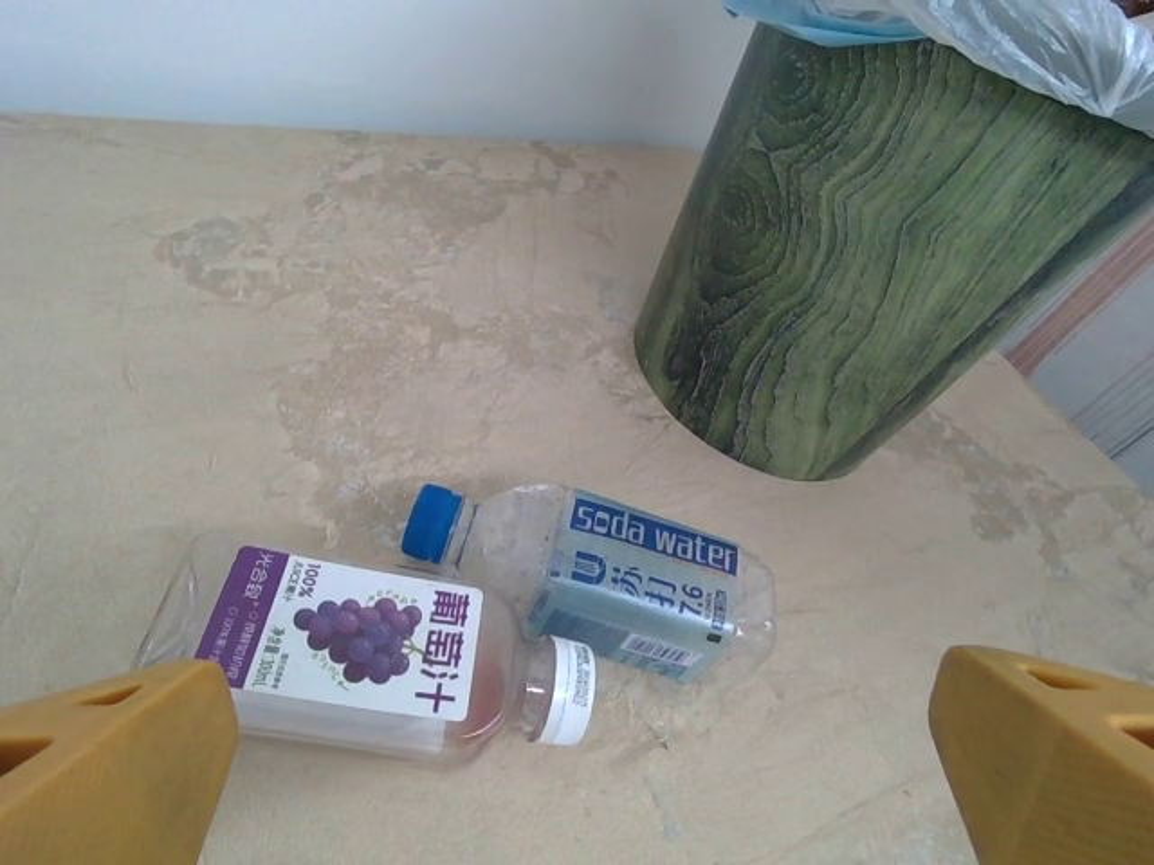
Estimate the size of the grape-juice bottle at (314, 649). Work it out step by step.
Real size: about 15.4 cm
Edges: (156, 619), (589, 703)
Apparent size = sqrt((589 - 156)^2 + (703 - 619)^2) = 441 px
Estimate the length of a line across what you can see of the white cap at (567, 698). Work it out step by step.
Real size: about 3.8 cm
Edges: (562, 745), (575, 642)
Apparent size = sqrt((575 - 562)^2 + (745 - 642)^2) = 104 px
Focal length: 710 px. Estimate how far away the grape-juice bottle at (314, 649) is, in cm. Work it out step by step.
Distance = focal length * real size / apparent size = 710 * 15.4 / 441 = 24.8 cm
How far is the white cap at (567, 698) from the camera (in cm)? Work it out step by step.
Distance = focal length * real size / apparent size = 710 * 3.8 / 104 = 25.9 cm
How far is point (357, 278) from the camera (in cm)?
43.9
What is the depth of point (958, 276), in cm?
31.4
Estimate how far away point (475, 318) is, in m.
0.448
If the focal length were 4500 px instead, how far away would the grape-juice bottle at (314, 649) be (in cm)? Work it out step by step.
Distance = focal length * real size / apparent size = 4500 * 15.4 / 441 = 157.1 cm
